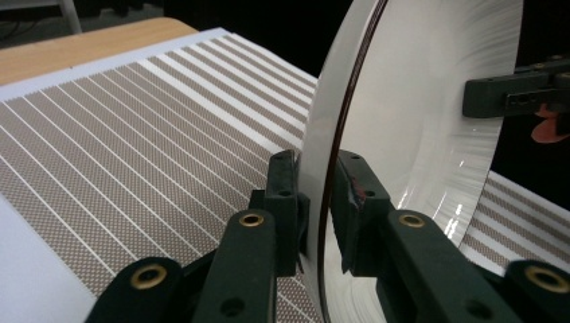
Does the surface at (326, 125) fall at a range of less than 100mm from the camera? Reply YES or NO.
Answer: YES
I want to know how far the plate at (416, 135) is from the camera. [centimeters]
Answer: Estimated at 17.9cm.
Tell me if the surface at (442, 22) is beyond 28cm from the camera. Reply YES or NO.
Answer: NO
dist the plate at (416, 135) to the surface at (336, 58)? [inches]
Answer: Somewhere around 4.8in.
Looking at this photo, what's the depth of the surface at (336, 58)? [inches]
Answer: I'd say 3.1in.
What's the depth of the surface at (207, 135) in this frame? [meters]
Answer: Somewhere near 0.243m.
